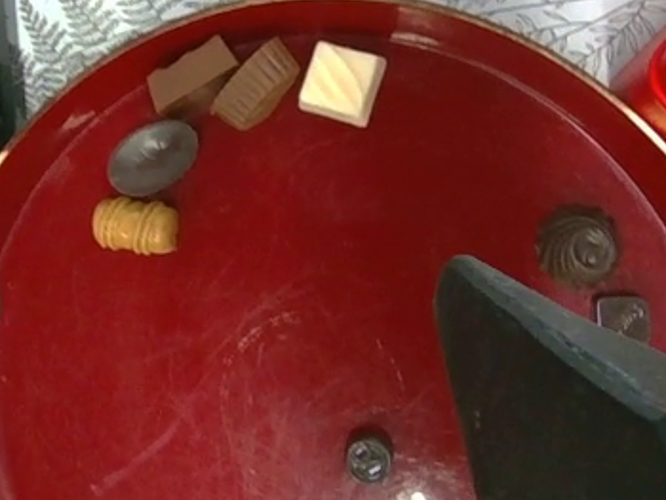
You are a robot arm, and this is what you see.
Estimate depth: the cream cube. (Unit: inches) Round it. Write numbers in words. Twelve inches.
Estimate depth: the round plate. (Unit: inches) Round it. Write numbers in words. Thirteen inches.
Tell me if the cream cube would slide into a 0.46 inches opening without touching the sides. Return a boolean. False
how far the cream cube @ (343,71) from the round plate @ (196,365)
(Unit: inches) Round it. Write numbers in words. Five inches.
